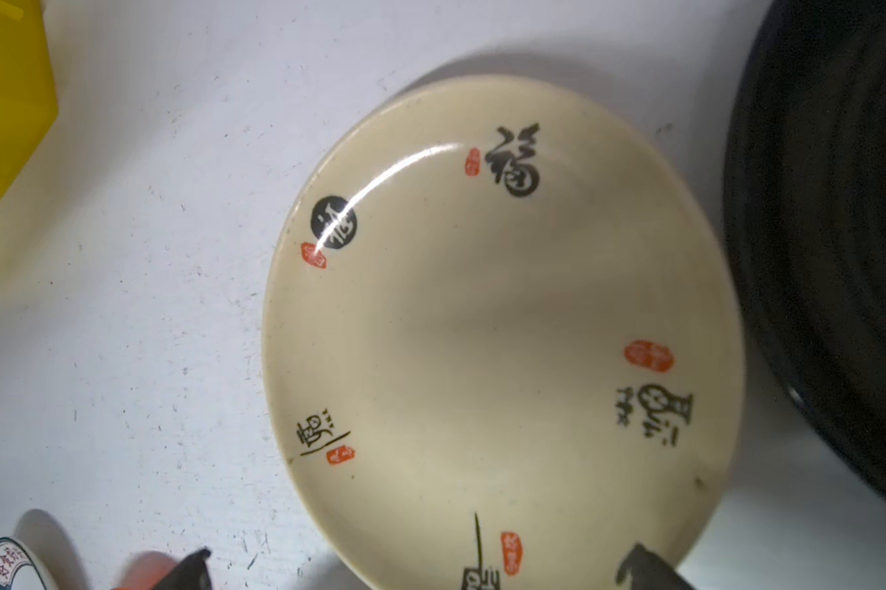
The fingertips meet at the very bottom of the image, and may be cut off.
### To get my fingers lined up with the glazed cream plate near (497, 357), which way and how far do I move sideways?
2.5 cm to the right

### Would the hand remain short of the glazed cream plate following a 14 cm forward move along its axis? (Y/N)
N

